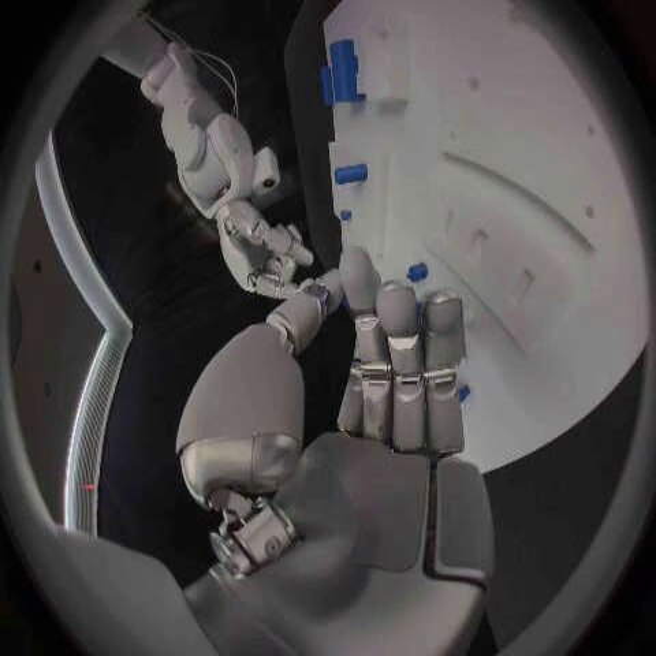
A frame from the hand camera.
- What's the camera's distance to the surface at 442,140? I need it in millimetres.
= 91
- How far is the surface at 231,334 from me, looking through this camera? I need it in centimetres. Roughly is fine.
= 93
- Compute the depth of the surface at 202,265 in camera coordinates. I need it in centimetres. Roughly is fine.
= 125
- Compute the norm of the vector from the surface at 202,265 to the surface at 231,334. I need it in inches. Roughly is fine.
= 28
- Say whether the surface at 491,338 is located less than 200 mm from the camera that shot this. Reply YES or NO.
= YES
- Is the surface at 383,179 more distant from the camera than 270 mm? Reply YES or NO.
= NO
